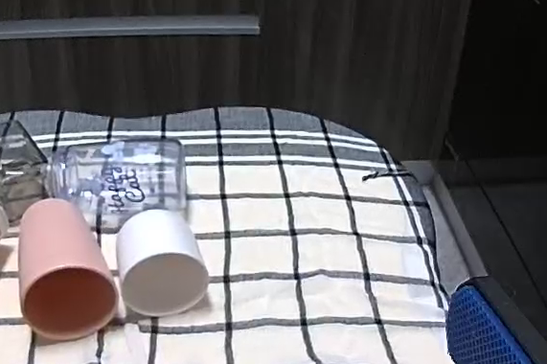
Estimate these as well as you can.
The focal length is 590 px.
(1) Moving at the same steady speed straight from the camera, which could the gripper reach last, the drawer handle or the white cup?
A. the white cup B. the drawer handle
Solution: B.
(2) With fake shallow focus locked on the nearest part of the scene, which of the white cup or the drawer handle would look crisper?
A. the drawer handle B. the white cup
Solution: B.
